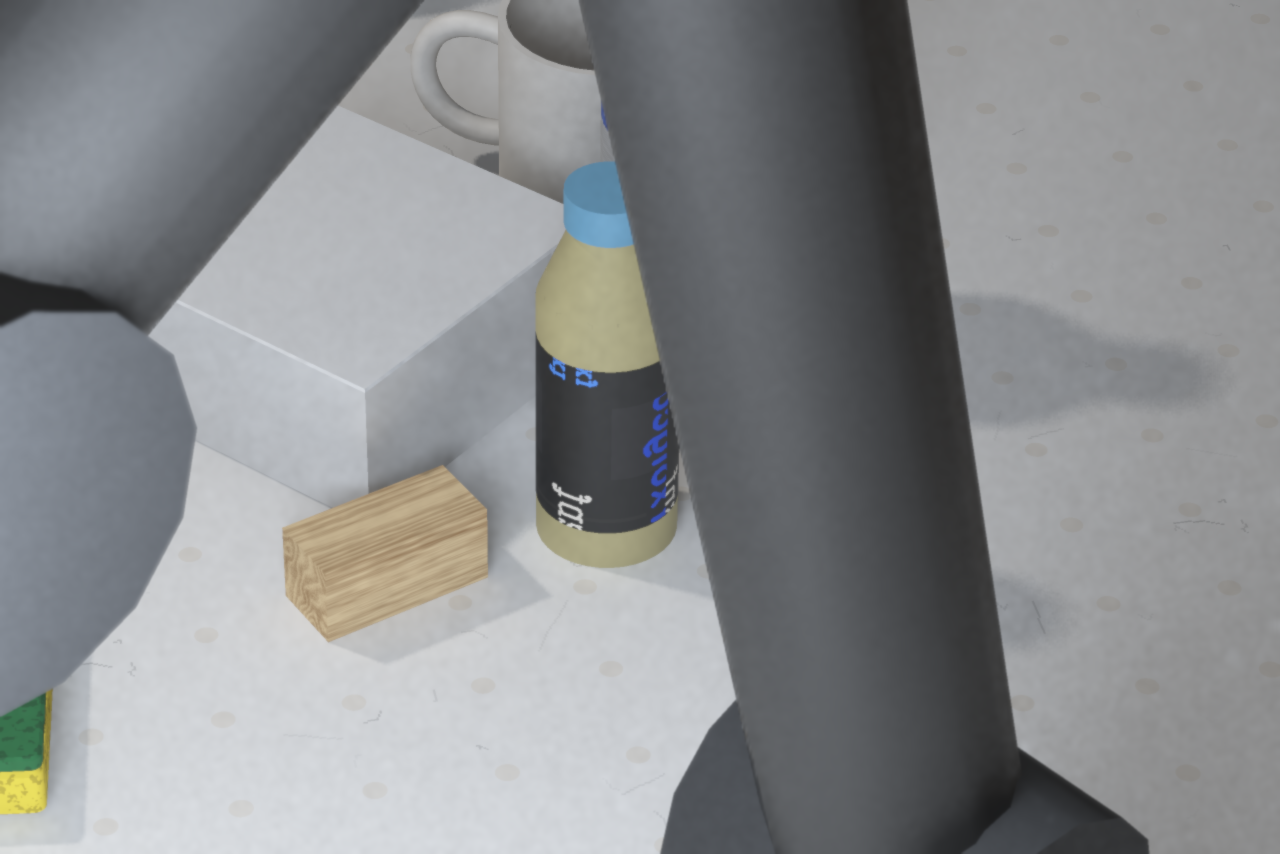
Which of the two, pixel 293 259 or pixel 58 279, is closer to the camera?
pixel 58 279

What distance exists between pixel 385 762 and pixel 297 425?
5.64 inches

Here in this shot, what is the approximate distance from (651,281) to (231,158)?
16.0 centimetres

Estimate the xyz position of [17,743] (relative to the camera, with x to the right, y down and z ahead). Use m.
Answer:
(-0.193, 0.098, 1.272)

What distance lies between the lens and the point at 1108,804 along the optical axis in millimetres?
1293

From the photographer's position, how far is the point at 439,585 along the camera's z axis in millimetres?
1366

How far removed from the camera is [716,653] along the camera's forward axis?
4.422 ft

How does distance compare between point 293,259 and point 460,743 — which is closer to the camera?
point 460,743

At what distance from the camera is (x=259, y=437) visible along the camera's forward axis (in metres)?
1.409

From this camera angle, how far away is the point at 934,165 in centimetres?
157.5

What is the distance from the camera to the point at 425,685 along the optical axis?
4.375 feet

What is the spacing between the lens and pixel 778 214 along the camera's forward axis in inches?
32.06

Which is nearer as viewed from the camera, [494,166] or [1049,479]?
[1049,479]

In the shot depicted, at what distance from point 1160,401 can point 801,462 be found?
2.003ft

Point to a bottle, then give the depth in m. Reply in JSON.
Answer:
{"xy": [600, 391], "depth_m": 1.336}

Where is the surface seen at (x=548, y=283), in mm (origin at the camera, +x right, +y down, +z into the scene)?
(-30, -46, 1332)

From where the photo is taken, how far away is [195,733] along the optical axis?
131.4 cm

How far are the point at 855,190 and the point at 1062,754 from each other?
0.526m

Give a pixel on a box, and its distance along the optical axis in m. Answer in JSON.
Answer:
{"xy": [365, 314], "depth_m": 1.395}
